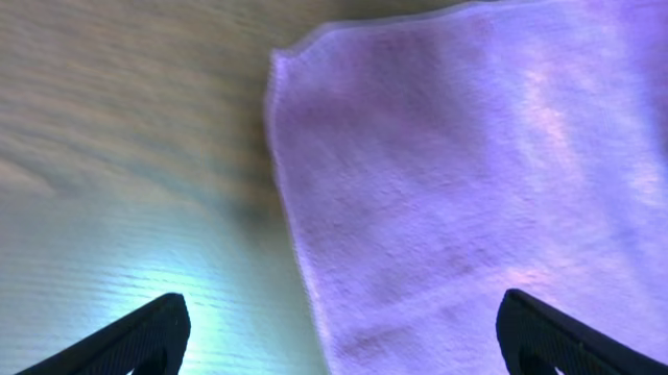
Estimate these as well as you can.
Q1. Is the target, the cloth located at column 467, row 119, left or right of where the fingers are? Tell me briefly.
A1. Looks like right.

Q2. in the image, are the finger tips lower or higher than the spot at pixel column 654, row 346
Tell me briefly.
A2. The finger tips are higher in the image.

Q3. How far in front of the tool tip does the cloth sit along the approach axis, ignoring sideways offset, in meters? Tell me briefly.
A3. About 0.133m.

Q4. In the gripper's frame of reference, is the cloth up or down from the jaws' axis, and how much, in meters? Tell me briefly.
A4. Should be 0.019m up.

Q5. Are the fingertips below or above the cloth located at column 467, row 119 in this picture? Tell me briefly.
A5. In the picture, the fingertips are below the cloth located at column 467, row 119.

